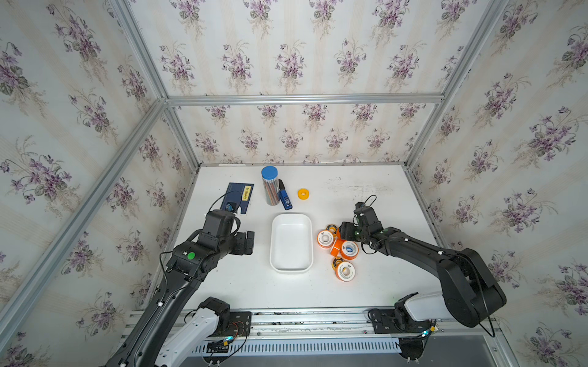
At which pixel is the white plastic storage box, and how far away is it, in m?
(291, 244), 0.928 m
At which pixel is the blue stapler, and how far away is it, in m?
(286, 201), 1.031 m
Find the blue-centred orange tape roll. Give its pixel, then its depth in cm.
(349, 249), 91.1 cm
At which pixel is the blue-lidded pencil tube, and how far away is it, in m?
(270, 173), 0.936 m
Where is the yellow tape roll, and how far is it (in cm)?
(303, 194), 110.3 cm
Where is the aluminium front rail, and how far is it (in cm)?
(284, 326), 74.7 cm
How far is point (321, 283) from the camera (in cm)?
83.7
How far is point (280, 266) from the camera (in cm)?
87.9
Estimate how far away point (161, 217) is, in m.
0.974
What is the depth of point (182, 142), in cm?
112.2
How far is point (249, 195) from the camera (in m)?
1.087
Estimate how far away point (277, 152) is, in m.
1.217
